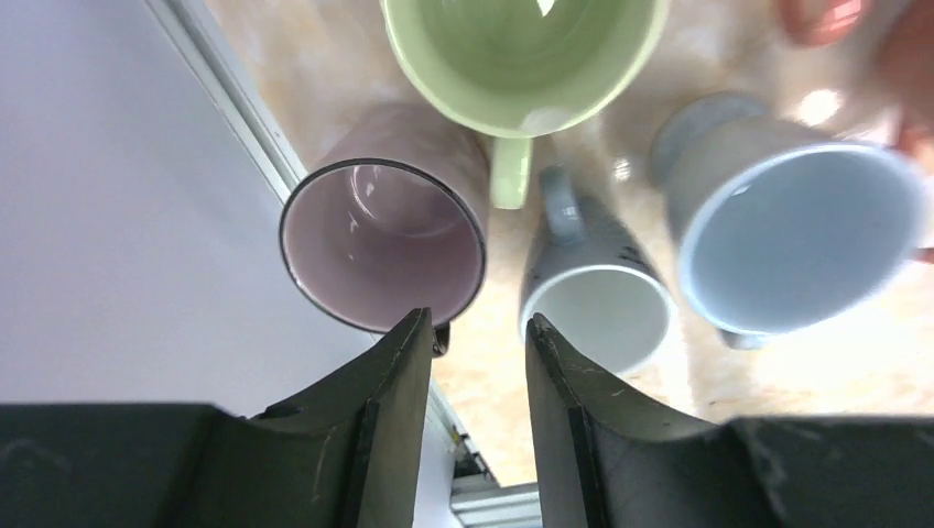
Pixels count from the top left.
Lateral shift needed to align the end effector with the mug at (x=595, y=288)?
5.9 cm right
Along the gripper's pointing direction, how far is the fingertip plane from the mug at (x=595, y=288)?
6.0 cm
